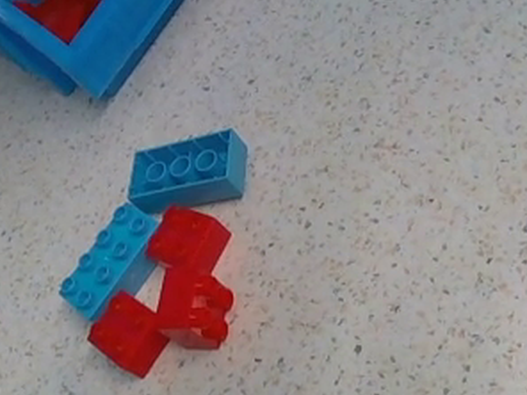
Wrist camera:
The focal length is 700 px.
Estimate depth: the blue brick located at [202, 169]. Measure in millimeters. 366mm
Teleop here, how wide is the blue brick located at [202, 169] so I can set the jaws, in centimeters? 3.6cm
